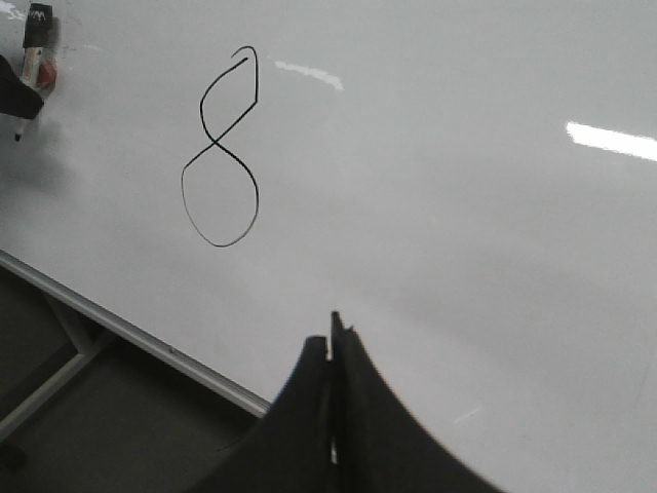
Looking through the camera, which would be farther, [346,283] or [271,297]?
[271,297]

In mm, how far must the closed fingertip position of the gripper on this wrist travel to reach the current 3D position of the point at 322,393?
30

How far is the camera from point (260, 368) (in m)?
0.452

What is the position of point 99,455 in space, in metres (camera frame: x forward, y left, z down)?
(1.119, 0.496, 0.484)

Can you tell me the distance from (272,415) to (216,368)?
42.0 cm

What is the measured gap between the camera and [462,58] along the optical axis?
336 mm

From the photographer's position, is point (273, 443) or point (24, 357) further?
point (24, 357)

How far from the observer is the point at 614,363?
0.314 metres

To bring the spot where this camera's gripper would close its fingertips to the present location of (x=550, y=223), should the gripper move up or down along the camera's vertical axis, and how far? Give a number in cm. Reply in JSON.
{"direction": "up", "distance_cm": 3.9}

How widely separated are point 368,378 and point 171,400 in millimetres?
1223

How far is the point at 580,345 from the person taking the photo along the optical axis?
1.057 feet

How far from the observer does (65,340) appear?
120.7cm

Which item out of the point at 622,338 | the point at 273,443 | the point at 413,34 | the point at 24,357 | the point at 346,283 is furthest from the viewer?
the point at 24,357

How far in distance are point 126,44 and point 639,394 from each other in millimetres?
496

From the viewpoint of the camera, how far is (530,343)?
337 millimetres

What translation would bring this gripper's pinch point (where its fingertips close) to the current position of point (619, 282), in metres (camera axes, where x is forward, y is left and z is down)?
(0.191, -0.174, -0.003)

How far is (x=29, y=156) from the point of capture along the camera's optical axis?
1.864ft

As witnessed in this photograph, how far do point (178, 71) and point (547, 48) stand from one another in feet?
1.000

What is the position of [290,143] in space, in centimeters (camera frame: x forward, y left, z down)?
(40.8, 2.8, -7.4)

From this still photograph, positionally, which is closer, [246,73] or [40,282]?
[246,73]

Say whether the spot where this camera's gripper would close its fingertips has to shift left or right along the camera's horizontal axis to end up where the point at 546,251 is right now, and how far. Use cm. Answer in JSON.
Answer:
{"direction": "right", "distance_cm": 13.8}

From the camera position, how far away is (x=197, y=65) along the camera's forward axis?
1.455 ft

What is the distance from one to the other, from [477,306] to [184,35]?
33.4 cm

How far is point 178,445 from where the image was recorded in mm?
1127

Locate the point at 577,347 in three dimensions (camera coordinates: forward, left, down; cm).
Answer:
(32.3, -16.0, 7.2)

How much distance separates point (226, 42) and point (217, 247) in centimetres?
17.6

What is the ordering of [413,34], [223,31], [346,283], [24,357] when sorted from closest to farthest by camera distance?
[413,34] → [346,283] → [223,31] → [24,357]
